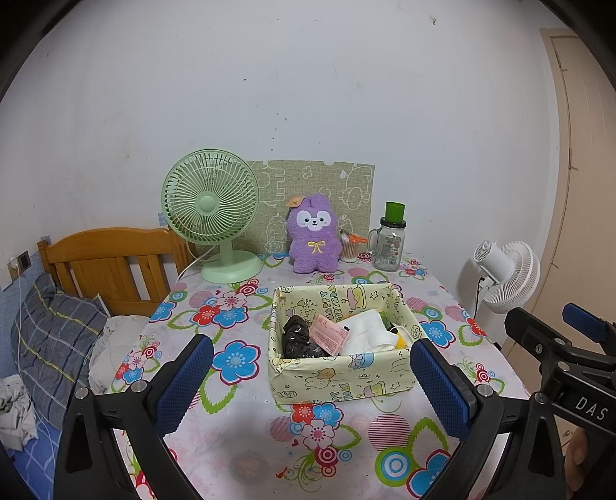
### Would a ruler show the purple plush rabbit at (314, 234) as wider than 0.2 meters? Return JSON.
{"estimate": false}

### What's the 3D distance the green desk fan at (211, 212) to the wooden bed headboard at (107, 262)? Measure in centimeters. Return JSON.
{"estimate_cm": 61.0}

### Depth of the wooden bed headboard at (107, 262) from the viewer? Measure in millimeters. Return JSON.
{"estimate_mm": 653}

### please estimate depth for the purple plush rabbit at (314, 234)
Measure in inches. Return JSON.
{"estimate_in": 23.8}

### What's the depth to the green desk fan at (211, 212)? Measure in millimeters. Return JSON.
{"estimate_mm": 444}

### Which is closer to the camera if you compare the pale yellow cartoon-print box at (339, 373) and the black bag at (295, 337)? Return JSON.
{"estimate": "pale yellow cartoon-print box"}

